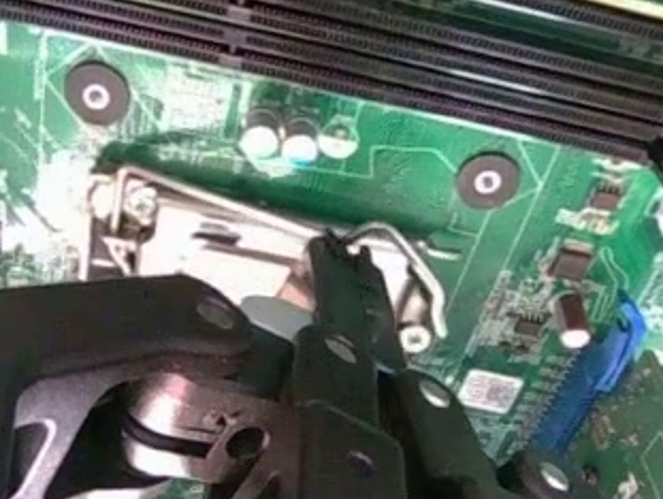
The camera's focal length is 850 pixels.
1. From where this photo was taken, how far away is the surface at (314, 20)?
~14.3 centimeters.
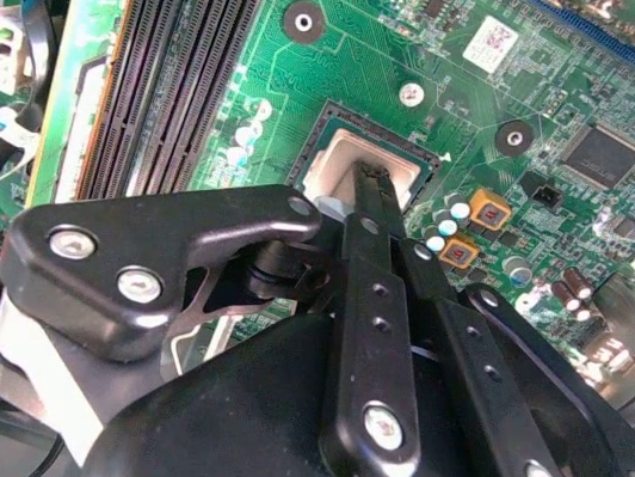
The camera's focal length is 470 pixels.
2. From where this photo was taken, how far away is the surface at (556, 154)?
~15.2 centimeters.
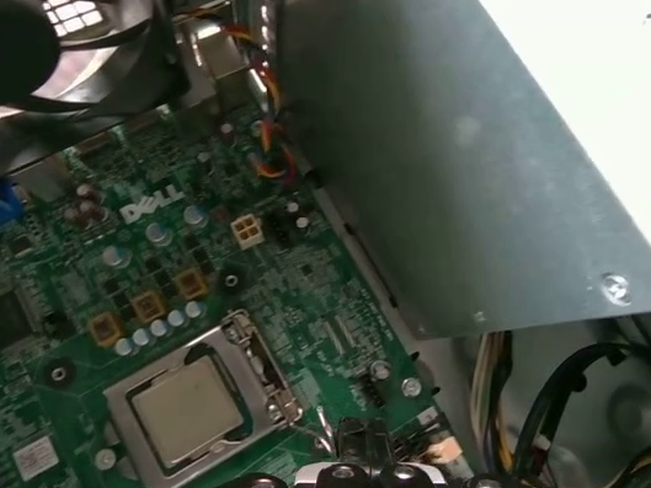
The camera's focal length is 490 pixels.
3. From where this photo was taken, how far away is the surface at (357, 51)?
~13.3 centimeters.
